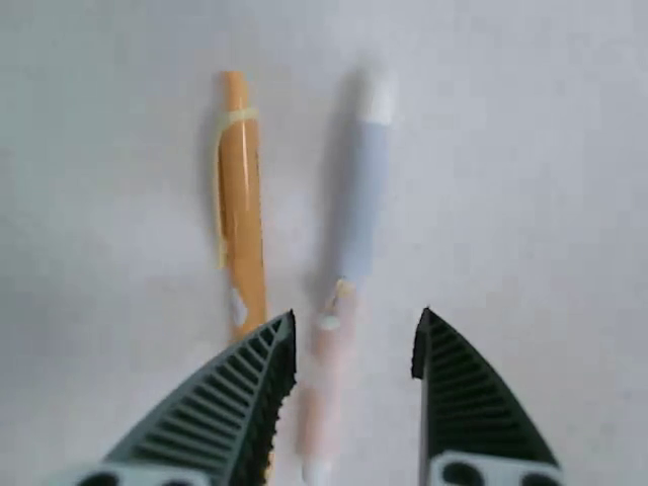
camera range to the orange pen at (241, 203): 5.8 inches
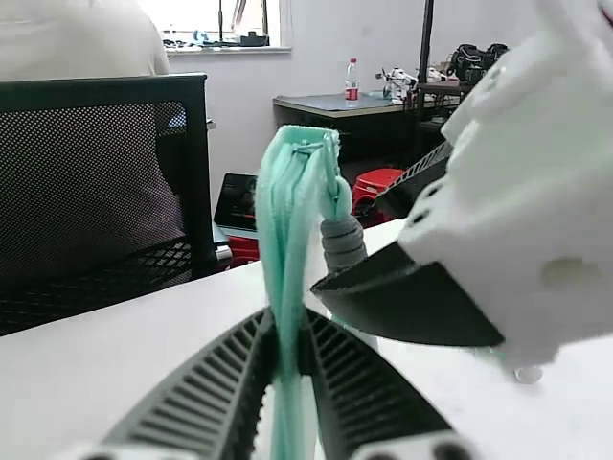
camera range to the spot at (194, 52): 95.5 inches
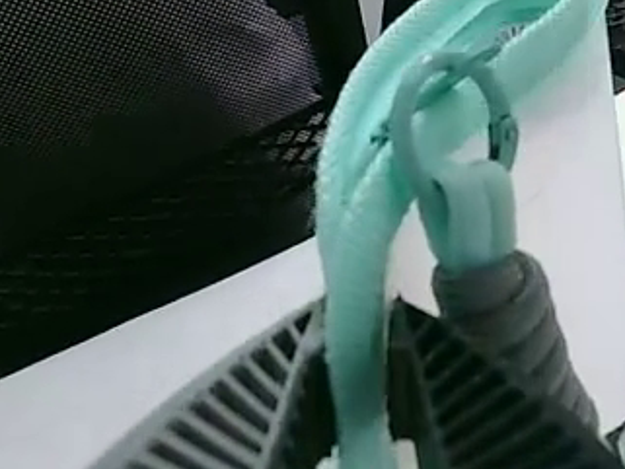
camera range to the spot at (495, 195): 4.9 inches
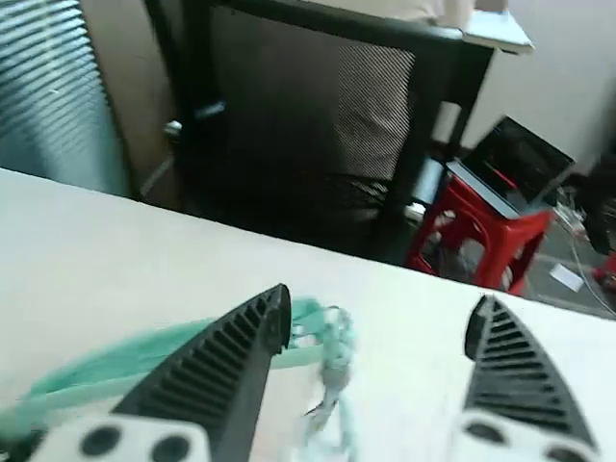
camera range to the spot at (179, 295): 17.6 inches
